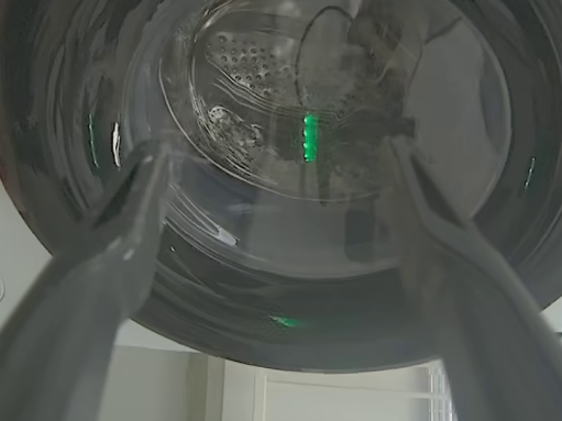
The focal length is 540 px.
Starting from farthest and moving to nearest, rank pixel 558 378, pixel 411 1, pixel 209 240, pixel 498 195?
pixel 209 240 → pixel 498 195 → pixel 411 1 → pixel 558 378

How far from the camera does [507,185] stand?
0.432m

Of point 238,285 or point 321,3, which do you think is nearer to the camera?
point 321,3

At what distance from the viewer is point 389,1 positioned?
0.375m

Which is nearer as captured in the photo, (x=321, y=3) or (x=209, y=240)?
(x=321, y=3)

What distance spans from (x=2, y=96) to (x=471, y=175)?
377mm

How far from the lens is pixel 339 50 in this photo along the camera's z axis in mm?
420

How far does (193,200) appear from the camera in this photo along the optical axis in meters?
0.508

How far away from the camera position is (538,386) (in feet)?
0.211

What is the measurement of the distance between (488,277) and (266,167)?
0.444 metres

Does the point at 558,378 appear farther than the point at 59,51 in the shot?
No

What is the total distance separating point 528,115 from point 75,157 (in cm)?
35.8

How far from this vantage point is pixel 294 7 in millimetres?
393

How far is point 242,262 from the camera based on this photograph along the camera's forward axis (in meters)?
0.528

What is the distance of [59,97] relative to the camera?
403 mm

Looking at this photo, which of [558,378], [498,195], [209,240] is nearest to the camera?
[558,378]

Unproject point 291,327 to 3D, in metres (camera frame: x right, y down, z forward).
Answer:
(0.010, 0.110, 0.540)

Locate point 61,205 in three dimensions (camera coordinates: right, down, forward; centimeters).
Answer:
(-19.0, -0.5, 46.9)

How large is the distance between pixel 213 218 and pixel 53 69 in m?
0.203

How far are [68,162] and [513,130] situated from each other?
0.355 metres

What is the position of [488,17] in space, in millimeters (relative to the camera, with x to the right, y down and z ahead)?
(141, -131, 348)

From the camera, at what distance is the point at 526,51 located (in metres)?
0.356

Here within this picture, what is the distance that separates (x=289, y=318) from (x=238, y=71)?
0.795 ft
